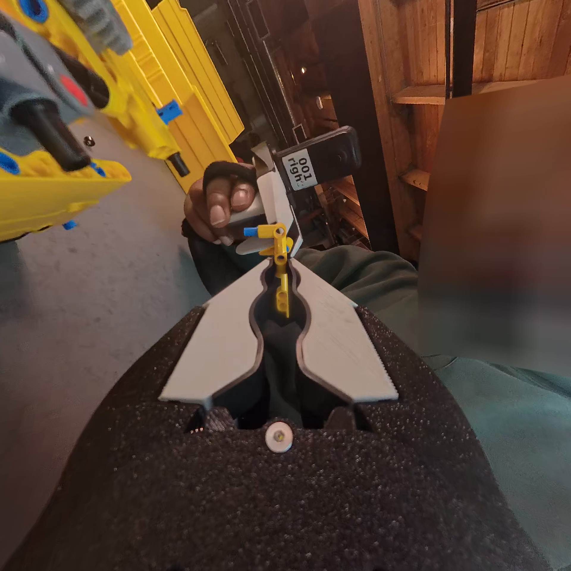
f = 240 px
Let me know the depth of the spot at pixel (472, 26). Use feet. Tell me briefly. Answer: I'd estimate 6.7 feet.
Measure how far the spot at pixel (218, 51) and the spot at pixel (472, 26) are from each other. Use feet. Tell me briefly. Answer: approx 13.2 feet
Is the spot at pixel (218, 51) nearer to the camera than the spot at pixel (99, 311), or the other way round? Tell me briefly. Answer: The spot at pixel (99, 311) is in front.
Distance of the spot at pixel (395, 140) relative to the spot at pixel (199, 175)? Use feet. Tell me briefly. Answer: It comes to 14.7 feet.
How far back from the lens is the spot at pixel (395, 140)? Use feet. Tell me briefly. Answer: 12.6 feet from the camera.
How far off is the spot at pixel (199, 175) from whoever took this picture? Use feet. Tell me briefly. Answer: Roughly 1.3 feet from the viewpoint.
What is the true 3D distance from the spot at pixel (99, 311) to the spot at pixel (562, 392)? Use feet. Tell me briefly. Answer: About 1.3 feet.
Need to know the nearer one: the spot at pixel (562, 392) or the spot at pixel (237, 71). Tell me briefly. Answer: It looks like the spot at pixel (562, 392) is nearer.
